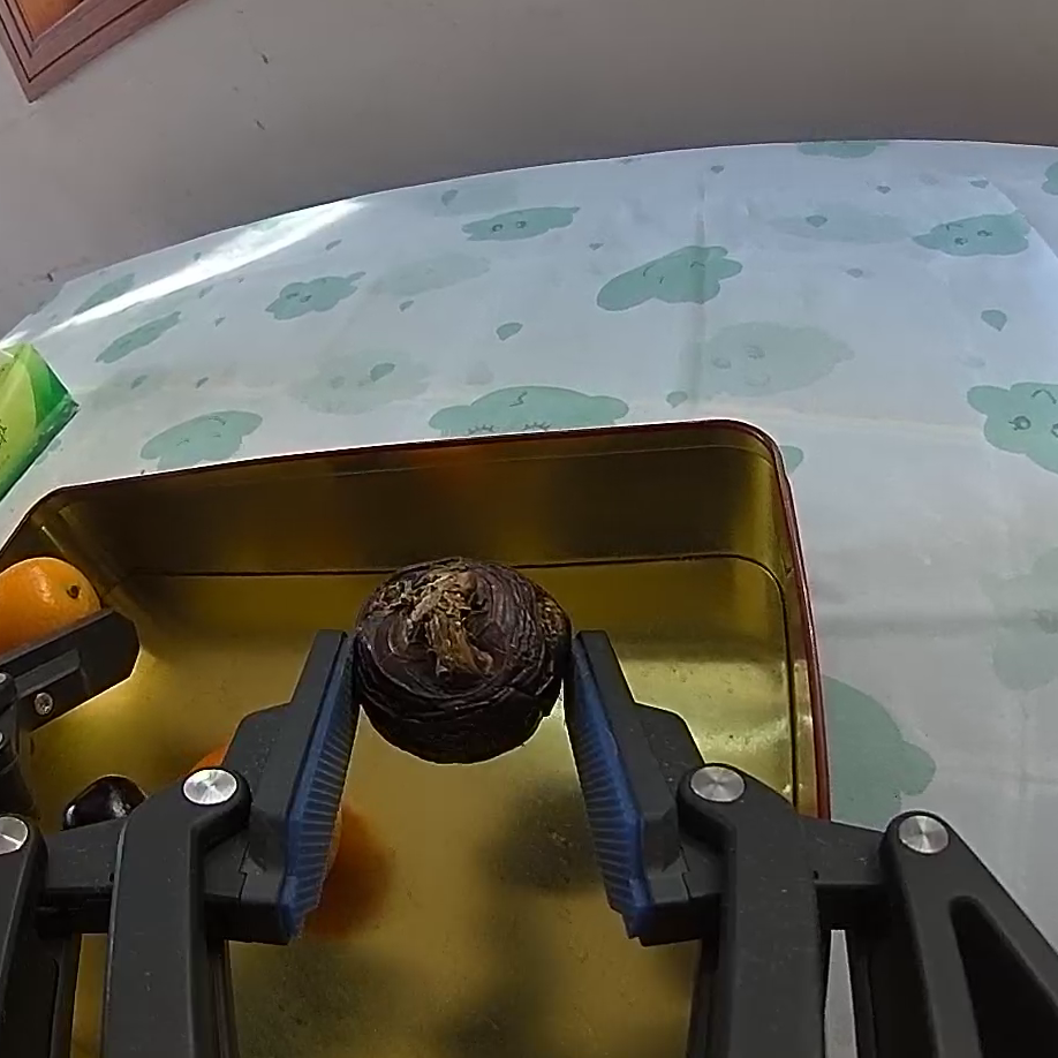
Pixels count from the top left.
Moving a pointer rightward across the image, is the dark round fruit at (459, 651) reached after the large orange at (43, 594)?
(A) yes
(B) no
=> A
Which half of the picture would contain the large orange at (43, 594), left or right, after a flip that keeps the left and right edges where they are?
(A) left
(B) right
=> A
